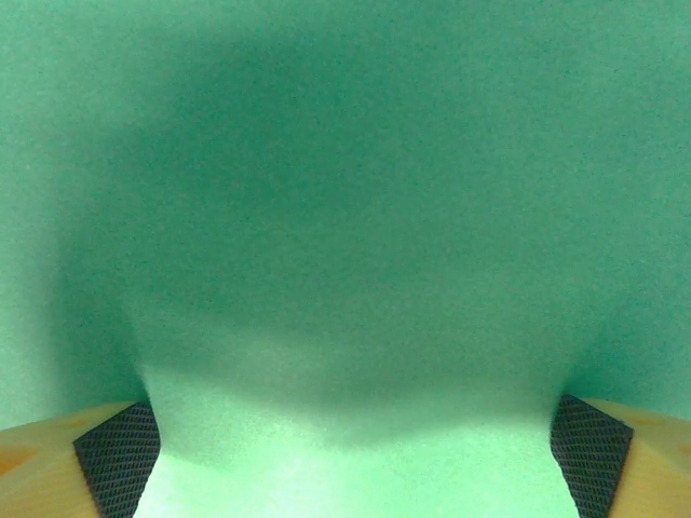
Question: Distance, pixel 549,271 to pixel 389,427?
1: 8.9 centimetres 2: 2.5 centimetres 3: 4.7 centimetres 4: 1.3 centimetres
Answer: 3: 4.7 centimetres

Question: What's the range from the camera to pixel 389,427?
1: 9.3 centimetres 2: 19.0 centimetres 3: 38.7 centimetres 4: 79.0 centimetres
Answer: 1: 9.3 centimetres

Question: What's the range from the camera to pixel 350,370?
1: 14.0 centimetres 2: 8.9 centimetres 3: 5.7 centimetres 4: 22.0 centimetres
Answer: 2: 8.9 centimetres

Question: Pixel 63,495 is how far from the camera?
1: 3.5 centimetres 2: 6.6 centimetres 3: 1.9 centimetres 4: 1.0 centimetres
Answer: 2: 6.6 centimetres

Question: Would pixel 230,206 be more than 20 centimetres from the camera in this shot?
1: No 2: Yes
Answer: 1: No

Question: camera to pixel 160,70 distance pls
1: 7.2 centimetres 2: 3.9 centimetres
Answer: 1: 7.2 centimetres

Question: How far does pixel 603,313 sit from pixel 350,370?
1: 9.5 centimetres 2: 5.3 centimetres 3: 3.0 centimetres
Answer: 2: 5.3 centimetres

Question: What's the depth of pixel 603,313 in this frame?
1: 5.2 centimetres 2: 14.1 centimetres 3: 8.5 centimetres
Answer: 3: 8.5 centimetres

